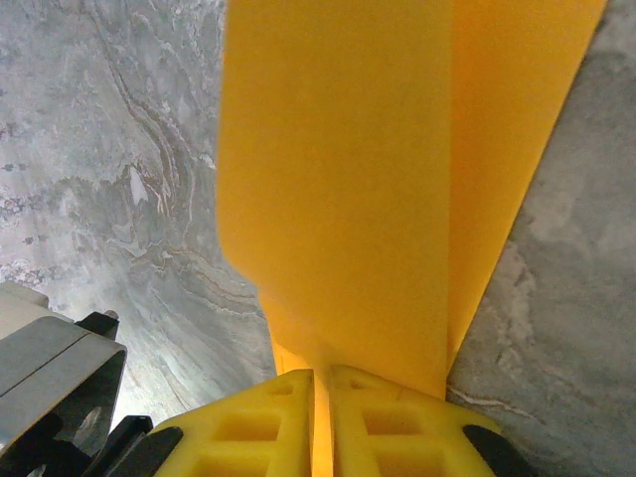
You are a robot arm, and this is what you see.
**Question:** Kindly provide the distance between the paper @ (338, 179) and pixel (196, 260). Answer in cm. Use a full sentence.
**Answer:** The vector from the paper @ (338, 179) to pixel (196, 260) has a length of 8.7 cm.

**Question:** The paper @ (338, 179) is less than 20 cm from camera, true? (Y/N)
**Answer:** Y

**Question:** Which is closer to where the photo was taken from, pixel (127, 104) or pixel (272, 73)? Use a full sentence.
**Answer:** Depth-wise, of pixel (127, 104) and pixel (272, 73), the nearer is pixel (272, 73).

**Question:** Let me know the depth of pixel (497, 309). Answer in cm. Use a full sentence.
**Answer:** Measured from the camera, pixel (497, 309) is 6.1 cm away.

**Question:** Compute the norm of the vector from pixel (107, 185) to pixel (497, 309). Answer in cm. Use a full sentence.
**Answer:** Between pixel (107, 185) and pixel (497, 309), the distance is 22.2 cm.

